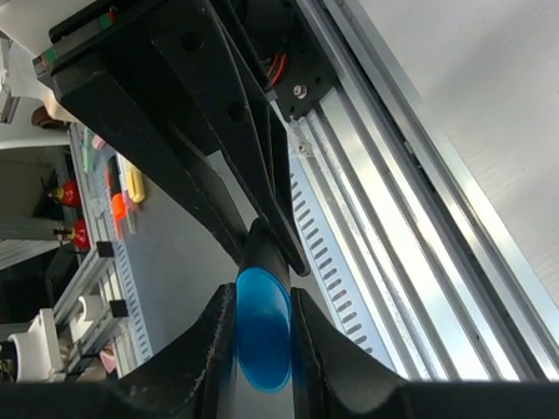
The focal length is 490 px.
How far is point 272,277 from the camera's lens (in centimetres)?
16.2

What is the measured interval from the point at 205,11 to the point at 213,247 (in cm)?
44.0

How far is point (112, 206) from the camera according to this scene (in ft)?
2.534

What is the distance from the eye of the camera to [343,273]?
439 mm

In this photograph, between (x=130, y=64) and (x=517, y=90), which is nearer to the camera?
(x=130, y=64)

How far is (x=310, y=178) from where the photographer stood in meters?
0.477

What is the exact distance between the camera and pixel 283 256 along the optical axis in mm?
210

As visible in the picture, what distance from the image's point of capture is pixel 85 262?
2.665 ft

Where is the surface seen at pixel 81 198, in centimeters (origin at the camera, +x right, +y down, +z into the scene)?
(-37.0, -2.0, 90.6)

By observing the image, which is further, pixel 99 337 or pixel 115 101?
pixel 99 337

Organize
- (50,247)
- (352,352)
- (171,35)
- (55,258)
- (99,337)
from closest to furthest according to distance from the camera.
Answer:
(352,352) < (171,35) < (99,337) < (50,247) < (55,258)

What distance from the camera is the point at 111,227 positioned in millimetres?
799

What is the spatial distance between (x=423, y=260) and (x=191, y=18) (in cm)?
28.1

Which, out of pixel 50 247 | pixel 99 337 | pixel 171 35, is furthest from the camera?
pixel 50 247

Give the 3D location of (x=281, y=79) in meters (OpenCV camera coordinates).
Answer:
(0.002, -0.132, 0.501)

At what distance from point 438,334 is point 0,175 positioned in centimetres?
272.6

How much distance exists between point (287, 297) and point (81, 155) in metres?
0.854

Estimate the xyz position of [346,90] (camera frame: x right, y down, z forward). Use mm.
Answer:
(61, -108, 451)

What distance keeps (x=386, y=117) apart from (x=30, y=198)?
8.583 ft

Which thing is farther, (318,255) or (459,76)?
(318,255)

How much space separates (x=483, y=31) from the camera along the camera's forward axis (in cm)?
35.8

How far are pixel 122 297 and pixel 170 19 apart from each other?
2.176 feet

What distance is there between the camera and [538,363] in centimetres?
32.0
